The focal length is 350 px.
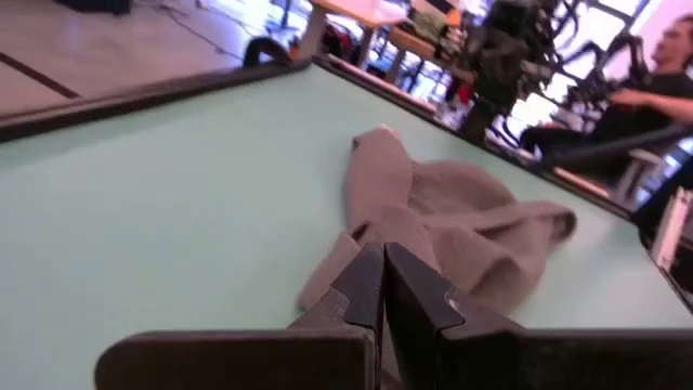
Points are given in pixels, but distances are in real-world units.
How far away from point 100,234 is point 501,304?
1.054 ft

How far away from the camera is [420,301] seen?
68 mm

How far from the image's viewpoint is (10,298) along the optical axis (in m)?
0.20

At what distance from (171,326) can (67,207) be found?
0.13 metres

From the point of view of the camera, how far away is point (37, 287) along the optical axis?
0.21 metres

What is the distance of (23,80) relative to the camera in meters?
1.93

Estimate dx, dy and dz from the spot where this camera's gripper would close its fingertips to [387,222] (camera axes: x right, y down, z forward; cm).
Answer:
(2.1, 0.0, 18.0)

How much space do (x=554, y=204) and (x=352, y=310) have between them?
0.49m

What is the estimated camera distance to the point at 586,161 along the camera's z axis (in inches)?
28.13

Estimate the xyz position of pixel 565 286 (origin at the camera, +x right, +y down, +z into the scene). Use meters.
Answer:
(0.265, 0.107, 0.426)

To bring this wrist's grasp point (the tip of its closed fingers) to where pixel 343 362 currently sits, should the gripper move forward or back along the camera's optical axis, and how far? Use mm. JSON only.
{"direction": "back", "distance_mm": 74}

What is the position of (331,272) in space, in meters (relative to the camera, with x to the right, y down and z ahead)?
(-0.014, 0.056, 0.269)

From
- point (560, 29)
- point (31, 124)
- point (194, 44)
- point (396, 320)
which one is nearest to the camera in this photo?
point (396, 320)

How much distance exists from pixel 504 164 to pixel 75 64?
2.75 metres

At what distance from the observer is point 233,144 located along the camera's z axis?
0.41 meters

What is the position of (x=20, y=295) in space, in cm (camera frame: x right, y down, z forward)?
(-19.2, 5.6, 20.2)

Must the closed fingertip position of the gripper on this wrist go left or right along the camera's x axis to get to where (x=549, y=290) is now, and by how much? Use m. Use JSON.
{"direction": "right", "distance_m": 0.223}

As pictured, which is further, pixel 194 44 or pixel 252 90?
pixel 194 44

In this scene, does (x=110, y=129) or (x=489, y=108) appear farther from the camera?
(x=489, y=108)

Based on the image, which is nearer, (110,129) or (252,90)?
(110,129)

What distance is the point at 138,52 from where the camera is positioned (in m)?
2.74

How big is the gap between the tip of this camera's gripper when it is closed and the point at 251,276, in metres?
0.19

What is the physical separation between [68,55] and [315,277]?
2.97 m

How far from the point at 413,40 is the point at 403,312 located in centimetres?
249.5

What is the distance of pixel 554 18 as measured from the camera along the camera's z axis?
558 mm

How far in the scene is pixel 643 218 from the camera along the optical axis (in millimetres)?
682

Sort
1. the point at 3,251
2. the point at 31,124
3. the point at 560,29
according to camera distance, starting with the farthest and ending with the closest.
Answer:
the point at 560,29
the point at 31,124
the point at 3,251
